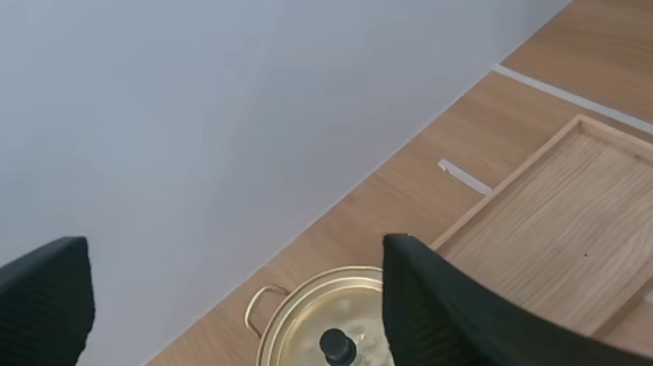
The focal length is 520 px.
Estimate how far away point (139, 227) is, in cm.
52.5
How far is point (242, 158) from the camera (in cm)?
55.6
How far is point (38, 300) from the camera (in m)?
0.09
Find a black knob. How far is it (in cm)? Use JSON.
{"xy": [338, 348], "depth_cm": 42.3}
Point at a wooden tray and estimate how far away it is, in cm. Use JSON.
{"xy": [575, 236], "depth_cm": 49.6}
